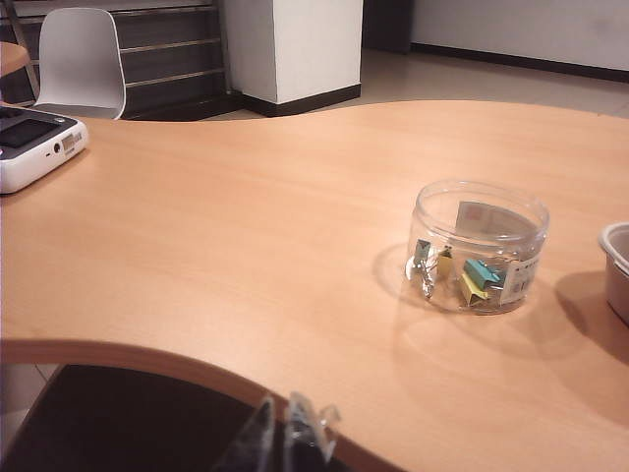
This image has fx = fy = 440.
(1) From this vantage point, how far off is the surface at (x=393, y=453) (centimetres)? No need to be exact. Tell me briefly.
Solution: From the viewpoint of this photo, the surface at (x=393, y=453) is 24 cm away.
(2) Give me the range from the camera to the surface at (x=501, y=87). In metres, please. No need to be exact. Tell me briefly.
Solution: The distance from the camera to the surface at (x=501, y=87) is 3.77 m.
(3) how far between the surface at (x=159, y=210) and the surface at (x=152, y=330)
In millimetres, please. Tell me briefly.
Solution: The surface at (x=152, y=330) lies at a distance from the surface at (x=159, y=210) of about 182 mm.
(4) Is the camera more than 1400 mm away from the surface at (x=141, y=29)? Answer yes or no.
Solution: Yes
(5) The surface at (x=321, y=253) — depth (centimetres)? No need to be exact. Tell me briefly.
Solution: Along the camera's viewing axis, the surface at (x=321, y=253) is 40 cm out.
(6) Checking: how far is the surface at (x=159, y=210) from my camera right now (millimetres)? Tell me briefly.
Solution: The surface at (x=159, y=210) has a depth from the camera of 461 mm.
